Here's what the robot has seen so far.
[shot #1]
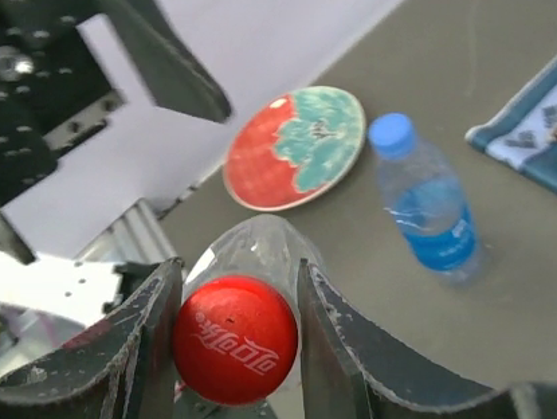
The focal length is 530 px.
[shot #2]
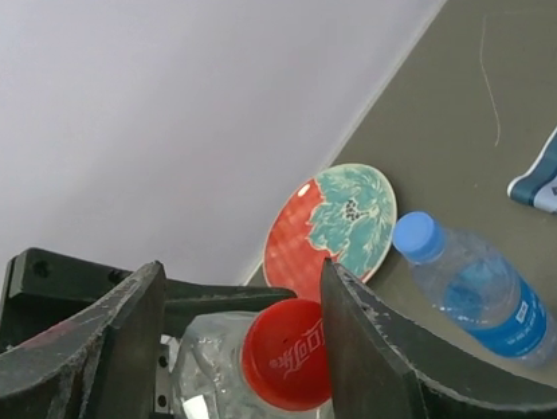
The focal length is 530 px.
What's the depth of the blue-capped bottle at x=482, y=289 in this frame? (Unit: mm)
Close to 394mm.
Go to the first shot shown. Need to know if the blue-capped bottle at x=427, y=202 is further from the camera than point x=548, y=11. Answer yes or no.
No.
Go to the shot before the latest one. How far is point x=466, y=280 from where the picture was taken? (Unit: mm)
Somewhere near 544mm.
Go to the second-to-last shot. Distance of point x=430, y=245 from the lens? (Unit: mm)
Point x=430, y=245 sits about 481mm away.
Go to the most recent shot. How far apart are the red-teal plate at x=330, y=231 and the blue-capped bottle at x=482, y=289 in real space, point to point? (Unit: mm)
Around 346mm.
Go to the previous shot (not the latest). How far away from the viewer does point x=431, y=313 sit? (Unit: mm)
The camera is 543mm from point x=431, y=313.
